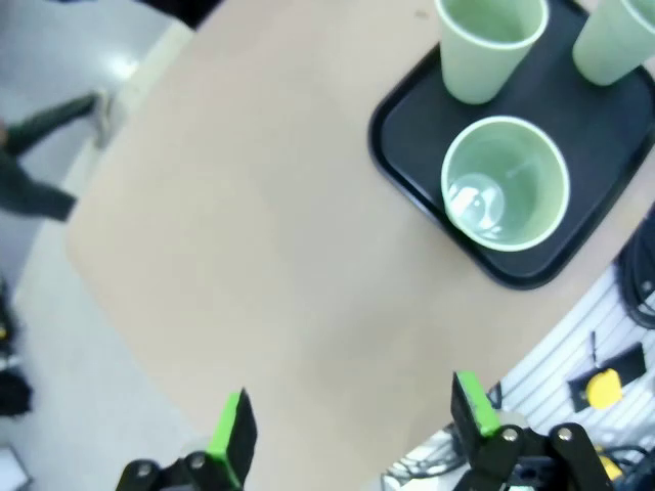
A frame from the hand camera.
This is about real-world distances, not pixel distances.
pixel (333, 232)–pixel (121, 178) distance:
13.1 in
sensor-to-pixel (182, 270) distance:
18.5 in
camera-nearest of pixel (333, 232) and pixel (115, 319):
pixel (333, 232)
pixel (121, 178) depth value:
19.2 in
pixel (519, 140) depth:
9.5 in
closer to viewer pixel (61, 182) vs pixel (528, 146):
pixel (528, 146)
